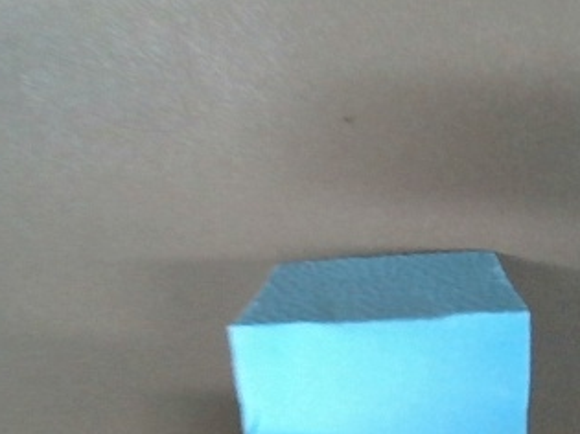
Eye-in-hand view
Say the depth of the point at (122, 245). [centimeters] Around 19.9 cm.
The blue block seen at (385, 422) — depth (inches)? I'd say 5.3 in.
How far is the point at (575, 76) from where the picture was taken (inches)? Approximately 6.9 in.
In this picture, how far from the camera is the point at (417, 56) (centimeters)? 18.1 cm from the camera.
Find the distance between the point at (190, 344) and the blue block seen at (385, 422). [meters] That's roughly 0.080 m.
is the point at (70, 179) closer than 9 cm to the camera no
